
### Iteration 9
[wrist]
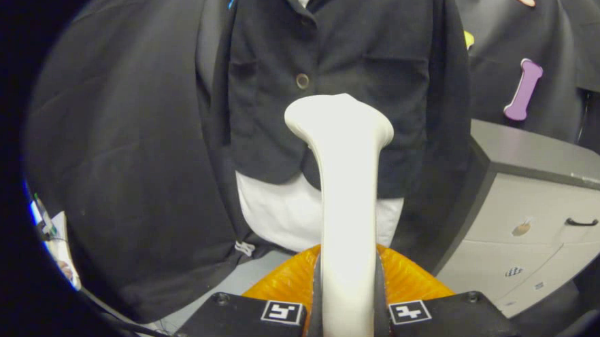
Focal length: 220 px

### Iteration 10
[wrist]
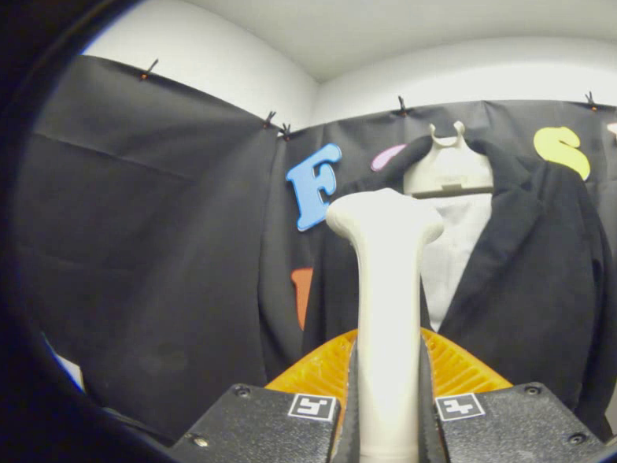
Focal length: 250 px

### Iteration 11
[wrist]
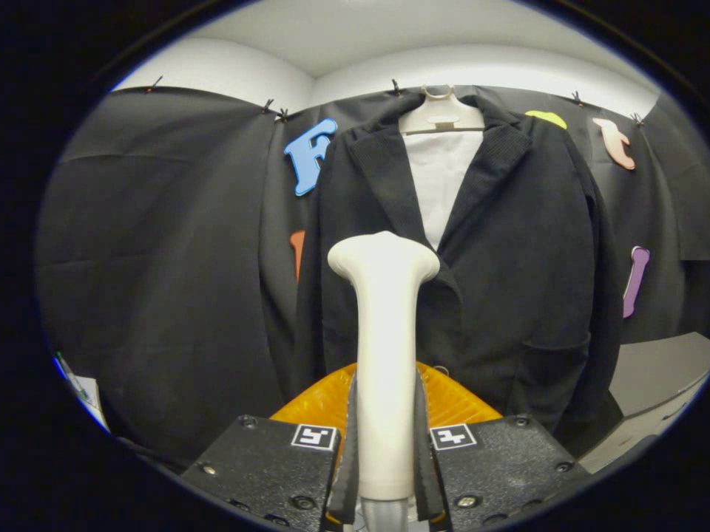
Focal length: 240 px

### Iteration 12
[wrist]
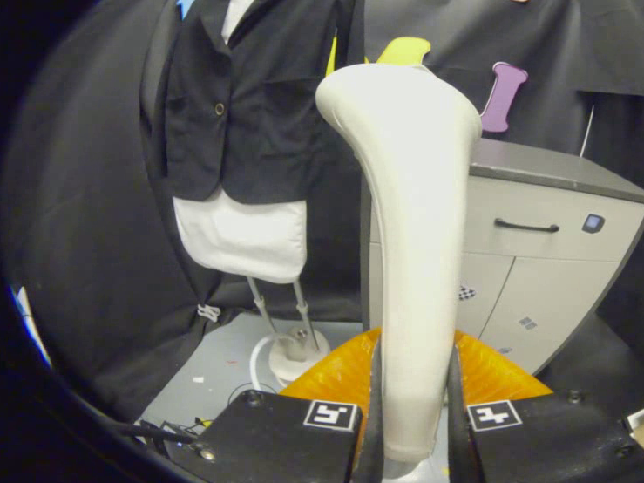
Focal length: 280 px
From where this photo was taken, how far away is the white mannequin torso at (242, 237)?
54.2 centimetres
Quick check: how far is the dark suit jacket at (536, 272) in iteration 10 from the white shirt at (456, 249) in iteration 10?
10.5 centimetres
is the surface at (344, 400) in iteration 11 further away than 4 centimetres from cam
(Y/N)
Y
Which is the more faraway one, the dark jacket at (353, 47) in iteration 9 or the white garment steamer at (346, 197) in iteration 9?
the dark jacket
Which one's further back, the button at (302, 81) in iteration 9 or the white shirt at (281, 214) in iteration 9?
the white shirt
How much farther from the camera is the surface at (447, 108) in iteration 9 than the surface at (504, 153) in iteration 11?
5.7 centimetres
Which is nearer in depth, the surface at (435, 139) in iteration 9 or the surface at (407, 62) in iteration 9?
the surface at (407, 62) in iteration 9
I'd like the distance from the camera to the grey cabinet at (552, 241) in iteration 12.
34.9 centimetres
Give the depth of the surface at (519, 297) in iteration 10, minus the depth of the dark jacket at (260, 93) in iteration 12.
-22.5 centimetres
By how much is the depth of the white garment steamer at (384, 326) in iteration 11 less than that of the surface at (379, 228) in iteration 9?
21.5 centimetres
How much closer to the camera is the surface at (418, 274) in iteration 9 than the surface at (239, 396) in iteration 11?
59.9 centimetres
